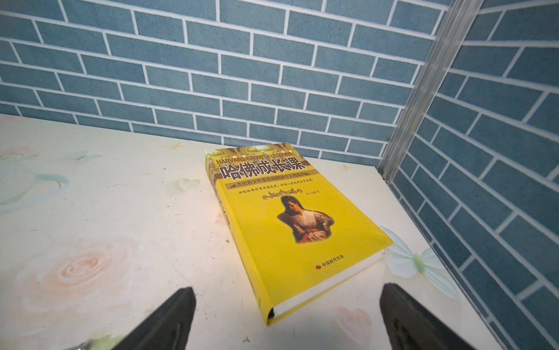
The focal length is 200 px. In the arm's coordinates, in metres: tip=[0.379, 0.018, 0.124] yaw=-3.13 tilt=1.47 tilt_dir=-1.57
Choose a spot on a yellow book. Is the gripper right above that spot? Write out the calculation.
Yellow book: at (302, 236)
Spot straight below the gripper: below the image
Gap right in the image ≈ 0.032 m
Gap up in the image ≈ 0.110 m
Image right, in the arm's axes = (cos(yaw), sin(yaw)) = (cos(-3.13), sin(-3.13)) = (-1.000, -0.012)
Image up, in the arm's axes = (-sin(yaw), cos(yaw)) = (0.012, -1.000)
Move = gap right × image right + gap up × image up = 0.032 × (-1.000, -0.012) + 0.110 × (0.012, -1.000) = (-0.031, -0.110) m
New position = tip + move = (0.379, 0.018) + (-0.031, -0.110) = (0.348, -0.092) m
Length of the move = √((-0.031)² + (-0.110)²) = 0.114 m
Lined up (within 0.02 m)? 0.114 ≥ 0.02, so no
